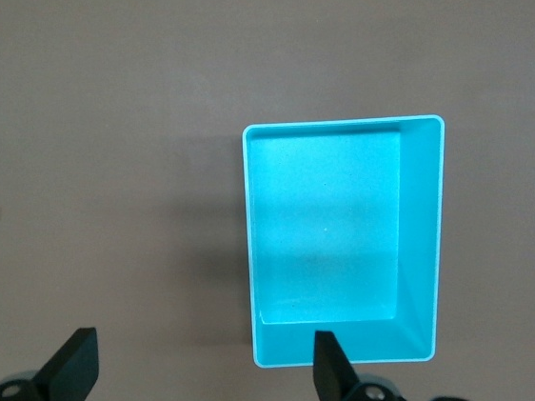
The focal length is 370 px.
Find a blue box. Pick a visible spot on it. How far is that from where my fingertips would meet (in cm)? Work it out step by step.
Where the fingertips would meet: pixel (209, 340), depth ≈ 16.4 cm
Blue box: pixel (344, 194), depth ≈ 55.1 cm
Ahead = object depth - fingertip depth = 55.1 - 16.4 = 38.7 cm
Right of the fingertips ≈ 17.6 cm
Down from the fingertips ≈ -7.7 cm
Total distance = √(ahead² + right² + down²) = √(38.7² + 17.6² + (-7.7)²) = 43.2 cm
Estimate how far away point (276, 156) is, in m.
0.546
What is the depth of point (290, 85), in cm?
53.0
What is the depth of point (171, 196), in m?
0.560
